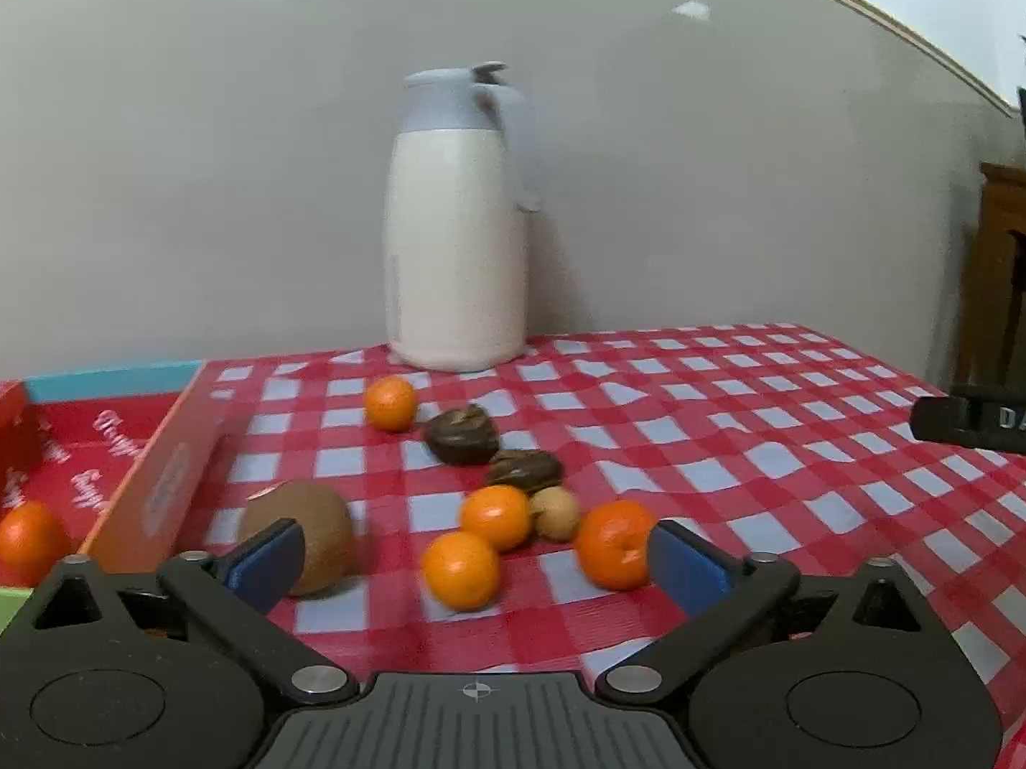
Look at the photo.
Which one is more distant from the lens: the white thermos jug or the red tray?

The white thermos jug.

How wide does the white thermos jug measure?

12.3 cm.

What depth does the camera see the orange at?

17.8 cm.

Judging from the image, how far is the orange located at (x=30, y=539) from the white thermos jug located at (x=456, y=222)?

36.9 cm.

